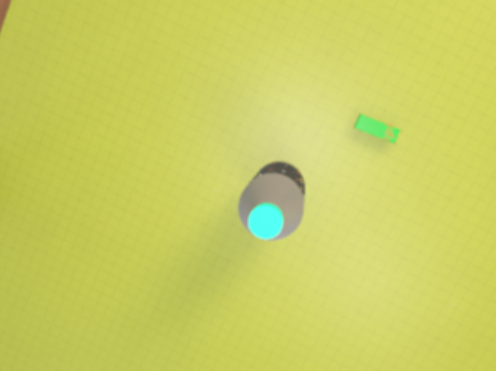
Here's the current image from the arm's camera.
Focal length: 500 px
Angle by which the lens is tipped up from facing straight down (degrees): 11 deg
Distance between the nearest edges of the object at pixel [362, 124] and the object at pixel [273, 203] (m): 0.086 meters
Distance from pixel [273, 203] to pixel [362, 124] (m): 0.207 meters
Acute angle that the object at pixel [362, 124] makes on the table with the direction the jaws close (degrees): 21 deg
